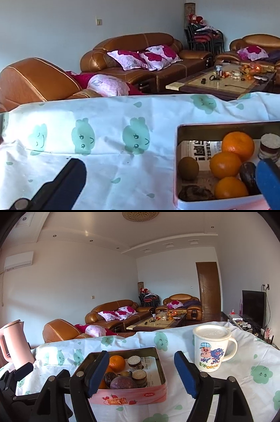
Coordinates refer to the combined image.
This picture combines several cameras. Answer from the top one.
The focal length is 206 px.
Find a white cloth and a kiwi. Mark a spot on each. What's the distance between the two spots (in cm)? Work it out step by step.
White cloth: at (109, 174), depth ≈ 25.8 cm
Kiwi: at (189, 168), depth ≈ 23.9 cm
Difference in the image plane ≈ 10.6 cm
Depth difference = 25.8 - 23.9 = 1.9 cm
Straight-line distance = sqrt(difference in the image plane^2 + depth difference^2) = sqrt(10.6^2 + 1.9^2) = 10.8 cm
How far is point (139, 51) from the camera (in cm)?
295.7
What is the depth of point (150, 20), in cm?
355.7
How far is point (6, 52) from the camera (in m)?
1.644
